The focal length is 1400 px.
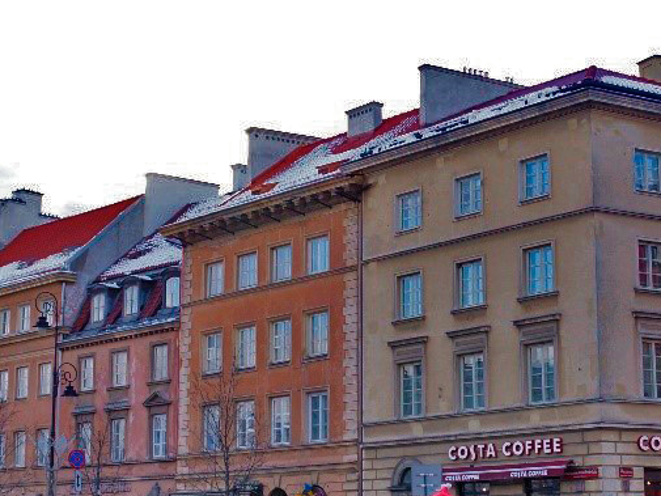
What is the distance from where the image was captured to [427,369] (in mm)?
42501

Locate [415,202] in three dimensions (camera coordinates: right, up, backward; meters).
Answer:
(2.69, 1.44, -43.97)

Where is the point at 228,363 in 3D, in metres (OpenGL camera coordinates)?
(-3.67, -4.18, -50.83)

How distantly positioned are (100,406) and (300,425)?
1325 cm

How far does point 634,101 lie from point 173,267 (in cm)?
2396

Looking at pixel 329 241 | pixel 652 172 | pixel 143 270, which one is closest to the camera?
pixel 652 172

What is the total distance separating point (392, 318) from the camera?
144ft

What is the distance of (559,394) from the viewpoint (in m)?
37.9

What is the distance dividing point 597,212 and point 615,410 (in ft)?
17.7

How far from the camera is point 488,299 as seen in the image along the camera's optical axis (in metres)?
40.6

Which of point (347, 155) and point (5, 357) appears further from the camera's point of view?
point (5, 357)

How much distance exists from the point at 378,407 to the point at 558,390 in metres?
7.66

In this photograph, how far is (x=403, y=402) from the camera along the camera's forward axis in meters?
43.2

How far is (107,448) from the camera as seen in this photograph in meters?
56.4

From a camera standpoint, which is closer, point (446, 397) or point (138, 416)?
point (446, 397)

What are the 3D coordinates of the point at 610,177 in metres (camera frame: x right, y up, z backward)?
(7.73, 1.96, -38.17)

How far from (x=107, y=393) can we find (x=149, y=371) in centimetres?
310

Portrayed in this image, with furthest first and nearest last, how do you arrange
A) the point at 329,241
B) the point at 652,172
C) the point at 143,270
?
the point at 143,270 → the point at 329,241 → the point at 652,172

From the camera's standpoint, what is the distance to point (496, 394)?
131 feet

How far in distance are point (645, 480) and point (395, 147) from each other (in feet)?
45.2

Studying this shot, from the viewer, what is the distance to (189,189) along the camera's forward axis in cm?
6554

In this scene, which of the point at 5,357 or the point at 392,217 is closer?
the point at 392,217

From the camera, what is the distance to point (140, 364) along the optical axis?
5554 centimetres
